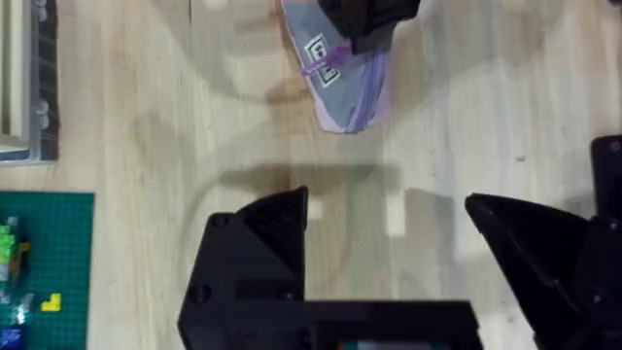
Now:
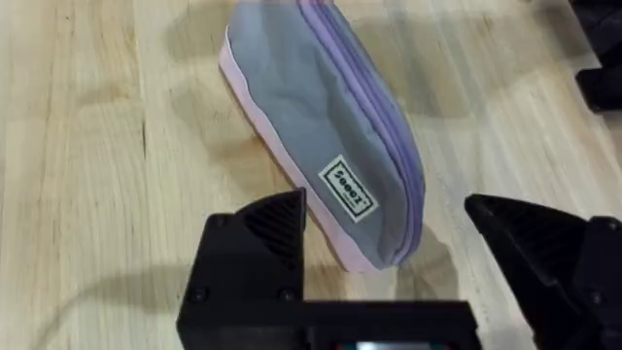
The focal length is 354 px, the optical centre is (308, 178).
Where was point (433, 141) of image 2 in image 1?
[426, 25]
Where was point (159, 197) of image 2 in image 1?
[199, 57]
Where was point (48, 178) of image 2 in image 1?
[127, 37]
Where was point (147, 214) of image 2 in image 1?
[190, 68]
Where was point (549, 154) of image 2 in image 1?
[541, 44]
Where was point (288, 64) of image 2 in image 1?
out of view
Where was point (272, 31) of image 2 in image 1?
out of view
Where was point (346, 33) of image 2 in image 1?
out of view
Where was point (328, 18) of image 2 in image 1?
out of view
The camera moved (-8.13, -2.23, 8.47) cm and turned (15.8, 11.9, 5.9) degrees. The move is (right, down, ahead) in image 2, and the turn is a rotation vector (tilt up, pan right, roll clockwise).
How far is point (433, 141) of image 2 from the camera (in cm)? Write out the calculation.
Match in image 1: (426, 25)
Lens distortion: small
With the camera's turn undone = (426, 25) rotated by (-15.8, -11.9, -5.9) degrees = (333, 128)
Parallax in x = 333 - 433 = -100 px
Pixels from centre = 333 - 308 = 25 px
Depth = (focal length · move right - pixels from centre · move ahead) / parallax = (354 · (-8.13) - 25 · 8.47) / (-100) = (-2878.02 - 211.75) / (-100) = -3089.77 / (-100) = 30.9 cm
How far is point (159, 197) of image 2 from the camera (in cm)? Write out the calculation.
Match in image 1: (199, 57)
Lens distortion: small
With the camera's turn undone = (199, 57) rotated by (-15.8, -11.9, -5.9) degrees = (112, 169)
Parallax in x = 112 - 159 = -47 px
Pixels from centre = 112 - 308 = -196 px
Depth = (focal length · move right - pixels from centre · move ahead) / parallax = (354 · (-8.13) - (-196) · 8.47) / (-47) = (-2878.02 - (-1660.12)) / (-47) = -1217.9 / (-47) = 25.9 cm
